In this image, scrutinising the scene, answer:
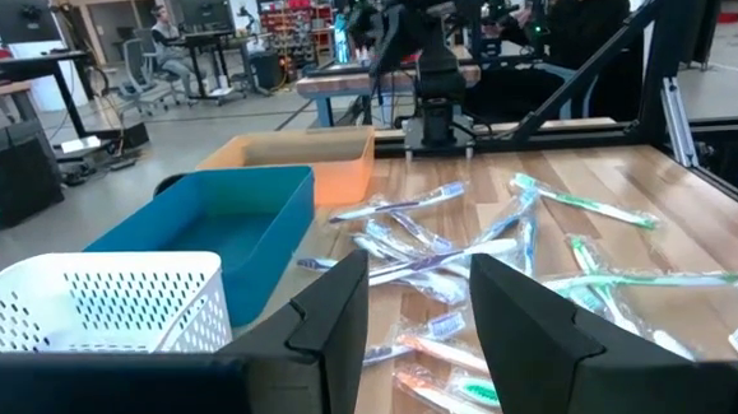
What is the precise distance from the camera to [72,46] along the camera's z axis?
370.6 cm

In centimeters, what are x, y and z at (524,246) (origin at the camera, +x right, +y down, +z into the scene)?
(16.3, 4.2, 42.8)

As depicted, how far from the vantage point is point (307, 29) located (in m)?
4.83

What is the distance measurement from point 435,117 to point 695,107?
3.53 metres

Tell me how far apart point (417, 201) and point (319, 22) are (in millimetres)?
4770

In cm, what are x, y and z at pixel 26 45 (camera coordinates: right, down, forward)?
(-282.4, -133.4, 345.8)

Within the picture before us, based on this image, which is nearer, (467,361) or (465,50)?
(467,361)

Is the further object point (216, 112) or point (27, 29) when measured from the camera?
point (216, 112)

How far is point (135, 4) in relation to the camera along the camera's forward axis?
448.0cm

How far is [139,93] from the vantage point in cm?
477.5

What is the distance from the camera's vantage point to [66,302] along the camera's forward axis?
38.3 cm

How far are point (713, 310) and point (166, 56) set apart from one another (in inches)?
217.04

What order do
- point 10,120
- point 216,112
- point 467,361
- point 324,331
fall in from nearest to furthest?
point 324,331 → point 467,361 → point 10,120 → point 216,112

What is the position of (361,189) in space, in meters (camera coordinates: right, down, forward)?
(-0.011, -0.026, 0.614)

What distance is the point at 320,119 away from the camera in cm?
191.4

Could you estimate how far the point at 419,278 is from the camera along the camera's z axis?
0.41 metres

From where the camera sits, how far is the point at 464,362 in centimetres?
30.7

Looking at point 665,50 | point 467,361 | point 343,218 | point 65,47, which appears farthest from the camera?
point 65,47

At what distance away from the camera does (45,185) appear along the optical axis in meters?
3.05

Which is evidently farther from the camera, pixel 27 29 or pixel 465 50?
pixel 27 29

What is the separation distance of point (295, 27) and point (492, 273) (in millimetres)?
5259

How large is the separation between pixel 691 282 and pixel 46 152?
150.90 inches

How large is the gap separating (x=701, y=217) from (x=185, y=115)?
5562 millimetres
